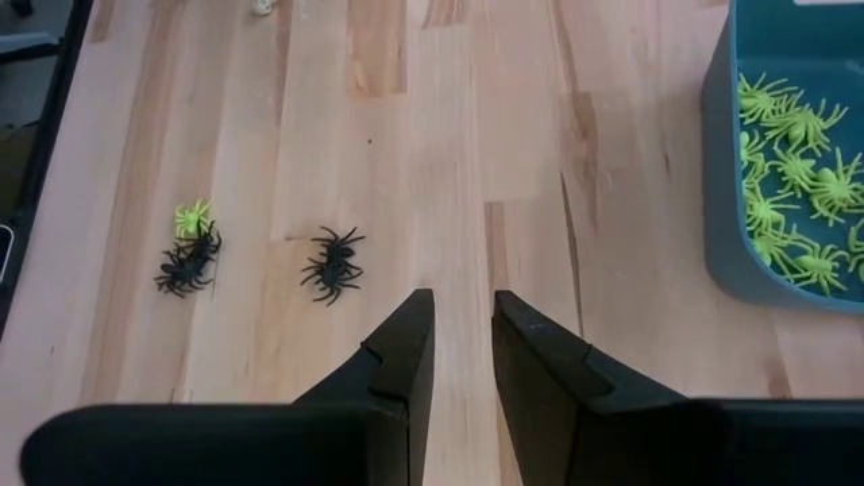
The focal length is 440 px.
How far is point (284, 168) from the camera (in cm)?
28.0
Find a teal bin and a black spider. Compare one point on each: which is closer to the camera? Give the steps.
Teal bin: at (790, 41), depth ≈ 22.1 cm
Black spider: at (191, 255), depth ≈ 27.1 cm
Comparison: 22.1 < 27.1
Closer: teal bin
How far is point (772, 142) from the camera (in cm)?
21.9
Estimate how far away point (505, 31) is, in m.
0.279
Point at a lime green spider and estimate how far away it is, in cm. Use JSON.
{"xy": [191, 218], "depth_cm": 27.8}
